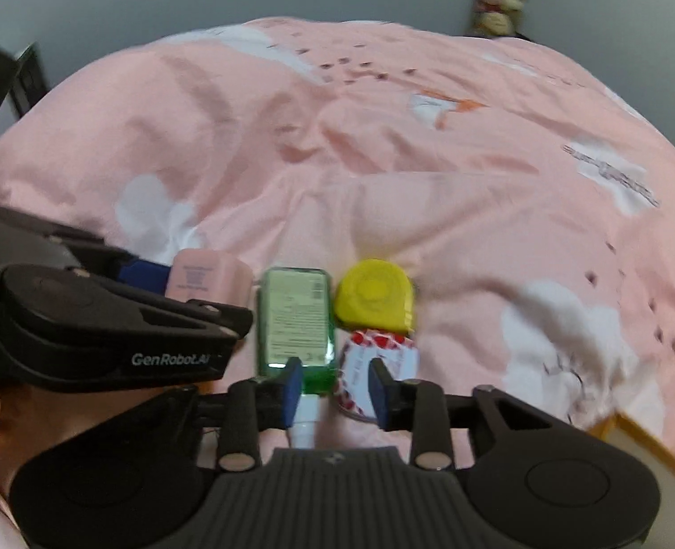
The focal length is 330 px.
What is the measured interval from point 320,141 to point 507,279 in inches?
7.94

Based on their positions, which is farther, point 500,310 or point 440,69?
point 440,69

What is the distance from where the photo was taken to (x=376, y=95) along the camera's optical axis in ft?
1.19

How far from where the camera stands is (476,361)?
208mm

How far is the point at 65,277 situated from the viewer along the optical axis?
90 mm

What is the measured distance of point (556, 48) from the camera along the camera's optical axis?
4.092 ft

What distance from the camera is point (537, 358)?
20.8 cm

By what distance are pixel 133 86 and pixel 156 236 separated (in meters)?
0.12

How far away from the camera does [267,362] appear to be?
0.18 m

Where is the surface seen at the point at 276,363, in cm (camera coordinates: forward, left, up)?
(17.8, 3.4, -4.9)

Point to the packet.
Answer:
(360, 371)

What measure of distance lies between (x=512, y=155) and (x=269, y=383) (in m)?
0.33

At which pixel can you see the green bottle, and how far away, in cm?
[297,324], 19.2 cm

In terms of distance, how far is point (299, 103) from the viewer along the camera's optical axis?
0.887 ft

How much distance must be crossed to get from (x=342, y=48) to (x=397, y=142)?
0.27 m

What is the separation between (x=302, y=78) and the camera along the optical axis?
26.9cm

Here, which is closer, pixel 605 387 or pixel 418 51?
pixel 605 387

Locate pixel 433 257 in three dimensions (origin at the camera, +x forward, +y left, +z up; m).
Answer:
(0.244, -0.072, 0.013)

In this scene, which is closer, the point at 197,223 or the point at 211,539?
the point at 211,539
